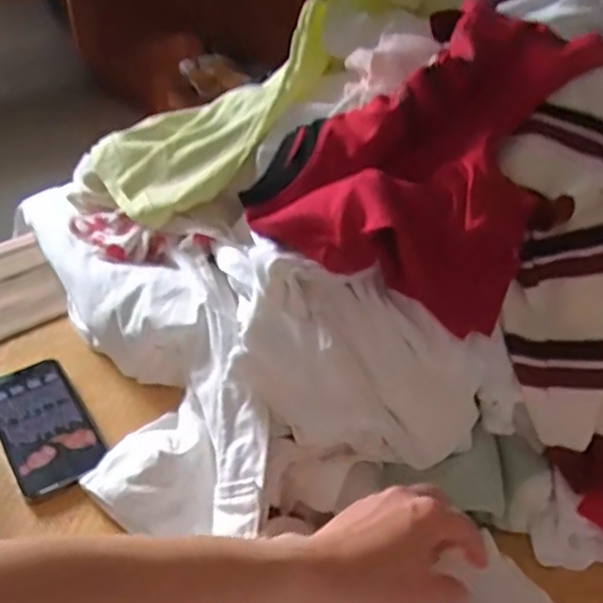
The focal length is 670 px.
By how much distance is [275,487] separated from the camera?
1.569 feet

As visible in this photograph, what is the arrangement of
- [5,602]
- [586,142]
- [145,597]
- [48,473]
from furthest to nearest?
[48,473], [586,142], [145,597], [5,602]

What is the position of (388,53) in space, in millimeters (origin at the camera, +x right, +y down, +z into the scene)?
(75, -215, 577)

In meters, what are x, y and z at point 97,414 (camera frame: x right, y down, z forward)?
(-0.187, 0.103, 0.610)

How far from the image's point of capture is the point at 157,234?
643mm

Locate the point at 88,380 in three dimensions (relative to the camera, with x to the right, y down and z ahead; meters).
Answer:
(-0.206, 0.076, 0.640)

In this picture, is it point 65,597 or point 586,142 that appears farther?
point 586,142

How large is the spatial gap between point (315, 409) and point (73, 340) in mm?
300

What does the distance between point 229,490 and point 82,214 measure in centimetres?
40.4

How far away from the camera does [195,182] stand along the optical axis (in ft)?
2.088

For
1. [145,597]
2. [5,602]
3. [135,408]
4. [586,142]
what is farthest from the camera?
[135,408]

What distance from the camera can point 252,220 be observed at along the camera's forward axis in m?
0.546

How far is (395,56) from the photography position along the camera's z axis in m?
0.576

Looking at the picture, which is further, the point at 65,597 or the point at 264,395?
the point at 264,395

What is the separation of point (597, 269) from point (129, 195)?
0.444 meters

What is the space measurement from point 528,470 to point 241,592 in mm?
287

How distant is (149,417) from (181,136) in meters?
0.281

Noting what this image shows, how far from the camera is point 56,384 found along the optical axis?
2.033 feet

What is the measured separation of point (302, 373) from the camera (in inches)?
19.67

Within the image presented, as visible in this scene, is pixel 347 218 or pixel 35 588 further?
pixel 347 218

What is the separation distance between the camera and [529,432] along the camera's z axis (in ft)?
1.760

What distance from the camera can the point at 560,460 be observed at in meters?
0.529

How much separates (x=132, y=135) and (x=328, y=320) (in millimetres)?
357
